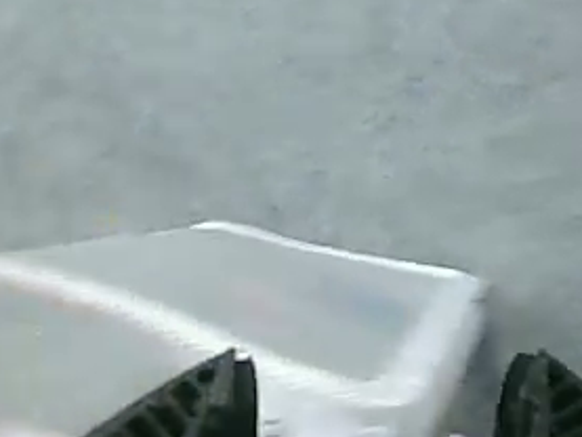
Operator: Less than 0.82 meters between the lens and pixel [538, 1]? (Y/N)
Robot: Y
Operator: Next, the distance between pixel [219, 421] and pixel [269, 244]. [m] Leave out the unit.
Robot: 0.267
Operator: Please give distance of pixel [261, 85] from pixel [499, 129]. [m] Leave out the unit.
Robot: 0.110
